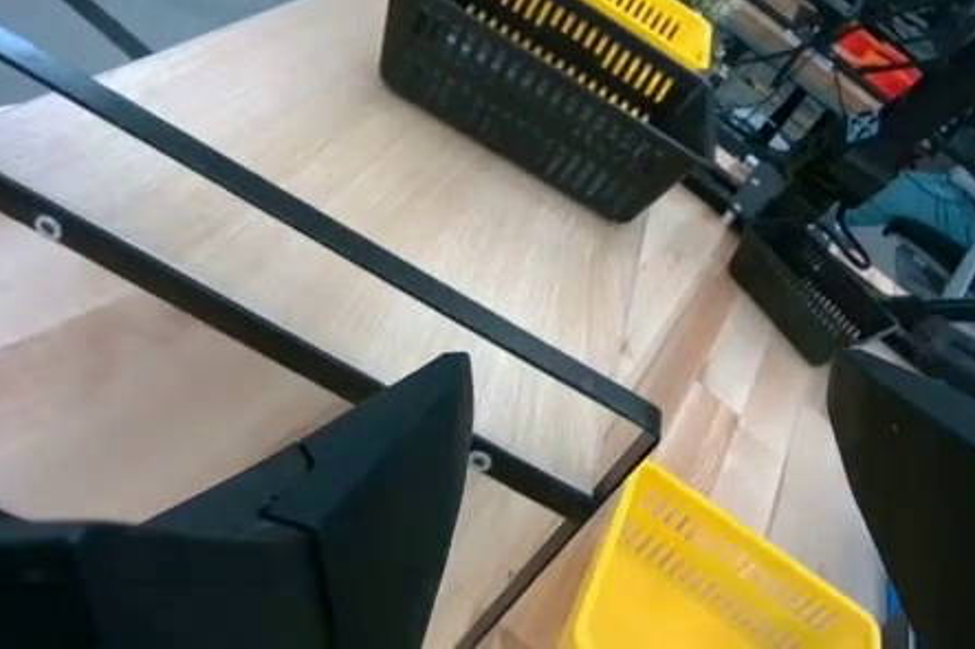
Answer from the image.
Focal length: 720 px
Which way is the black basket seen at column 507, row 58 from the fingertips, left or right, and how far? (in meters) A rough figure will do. 0.04 m to the left.
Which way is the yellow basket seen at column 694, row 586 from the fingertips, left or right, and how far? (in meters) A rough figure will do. 0.05 m to the right.
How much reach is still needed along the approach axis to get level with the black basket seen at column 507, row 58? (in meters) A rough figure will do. 0.21 m.
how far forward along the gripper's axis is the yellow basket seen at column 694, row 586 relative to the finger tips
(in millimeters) 202 mm.
